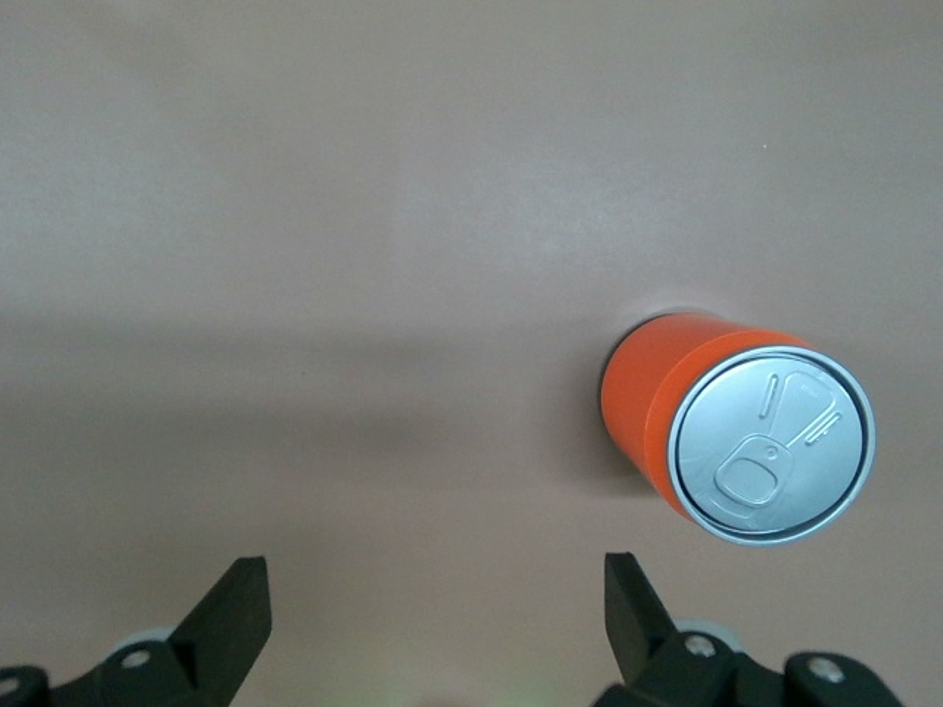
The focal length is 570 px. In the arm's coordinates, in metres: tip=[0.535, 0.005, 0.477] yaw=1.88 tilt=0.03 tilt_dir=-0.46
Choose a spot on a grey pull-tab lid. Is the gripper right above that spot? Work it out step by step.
Grey pull-tab lid: pixel (771, 442)
Where the gripper would land: (471, 349)
Gap right in the picture ≈ 0.237 m
Gap up in the picture ≈ -0.050 m
Picture right, in the arm's axes = (cos(yaw), sin(yaw)) = (cos(1.88), sin(1.88)) = (-0.304, 0.953)
Picture up, in the arm's axes = (-sin(yaw), cos(yaw)) = (-0.953, -0.304)
Move = gap right × picture right + gap up × picture up = 0.237 × (-0.304, 0.953) + (-0.050) × (-0.953, -0.304) = (-0.024, 0.241) m
Target = tip + move = (0.535, 0.005) + (-0.024, 0.241) = (0.511, 0.246) m
Length of the move = √((-0.024)² + 0.241²) = 0.242 m
Lined up (within 0.02 m)? 0.242 ≥ 0.02, so no
